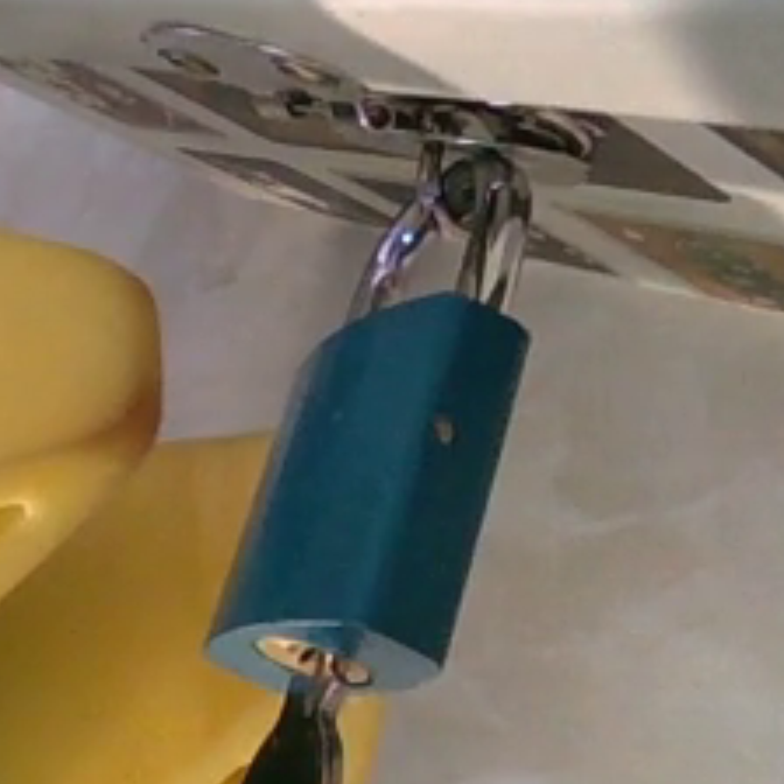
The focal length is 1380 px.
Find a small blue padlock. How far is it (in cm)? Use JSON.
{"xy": [351, 572], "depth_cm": 8.8}
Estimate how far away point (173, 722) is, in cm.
11.6
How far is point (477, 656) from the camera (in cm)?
16.2
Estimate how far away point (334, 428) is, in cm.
9.4
